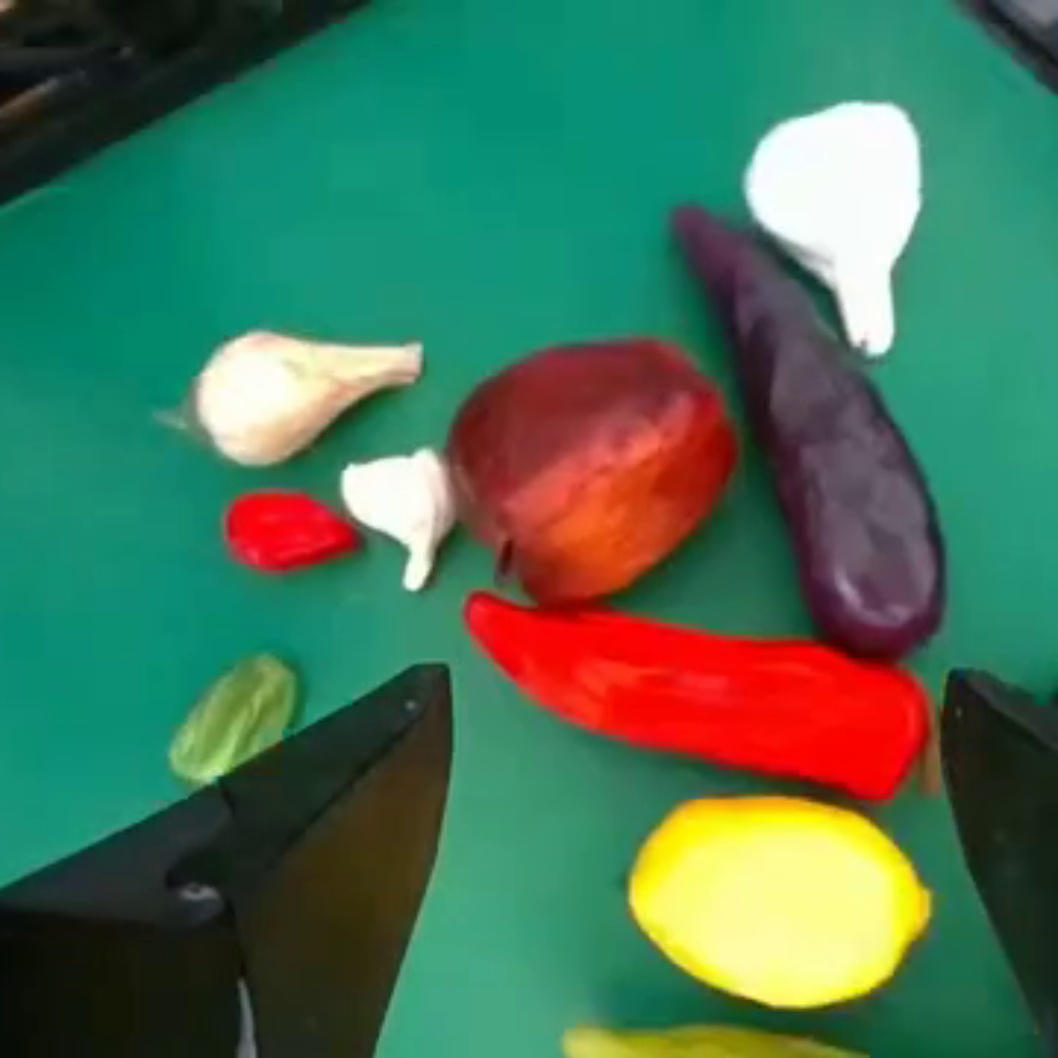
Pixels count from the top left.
Would choosing the yellow lemon be an error if the request was for whichever of the yellow lemon and the red apple is further left in the image?
A. yes
B. no
A

Passing an item from the spot of the yellow lemon to the spot of the red apple, which image direction does it move: left or right?
A. left
B. right
A

Is the red pepper at pixel (697, 683) lost if only the right half of the frame is kept?
A. yes
B. no
B

Scanning this photo from top to bottom, which of the red pepper at pixel (697, 683) or the red apple do you reach last?
A. the red pepper
B. the red apple
A

